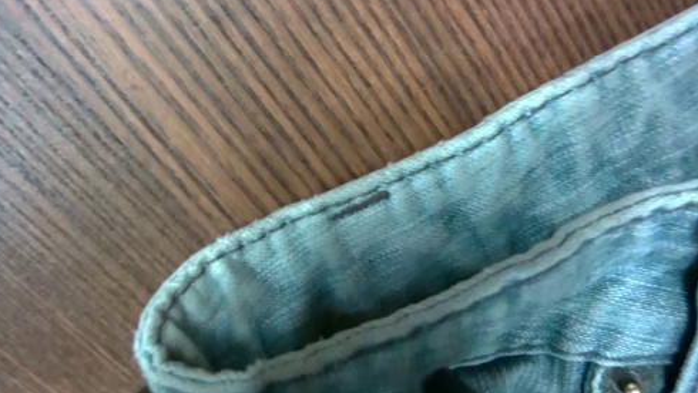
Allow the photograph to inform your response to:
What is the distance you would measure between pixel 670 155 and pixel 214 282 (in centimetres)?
8.7

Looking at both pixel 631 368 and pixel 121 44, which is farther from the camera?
pixel 631 368

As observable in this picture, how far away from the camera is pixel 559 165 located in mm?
87

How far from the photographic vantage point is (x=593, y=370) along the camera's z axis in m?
0.099

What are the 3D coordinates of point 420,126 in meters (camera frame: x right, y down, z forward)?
(0.013, -0.013, 0.089)

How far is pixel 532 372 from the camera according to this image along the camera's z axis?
9.7cm

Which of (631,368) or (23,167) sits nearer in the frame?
(23,167)

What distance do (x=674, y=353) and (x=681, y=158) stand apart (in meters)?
0.042

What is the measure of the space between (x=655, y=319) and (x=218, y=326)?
0.088 meters

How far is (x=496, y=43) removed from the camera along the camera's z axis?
3.46 inches

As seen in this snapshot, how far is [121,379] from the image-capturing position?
0.093 metres

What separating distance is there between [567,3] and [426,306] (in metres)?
0.061

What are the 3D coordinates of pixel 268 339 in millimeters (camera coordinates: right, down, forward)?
(-15, 27, 84)

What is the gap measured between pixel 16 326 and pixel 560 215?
0.109m

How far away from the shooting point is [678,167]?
91 mm

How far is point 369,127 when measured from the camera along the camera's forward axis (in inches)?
3.46

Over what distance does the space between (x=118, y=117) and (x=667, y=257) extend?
0.354 feet

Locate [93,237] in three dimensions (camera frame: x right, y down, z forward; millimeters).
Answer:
(-49, 8, 85)

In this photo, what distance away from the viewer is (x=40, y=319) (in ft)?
0.285

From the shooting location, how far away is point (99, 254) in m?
0.086
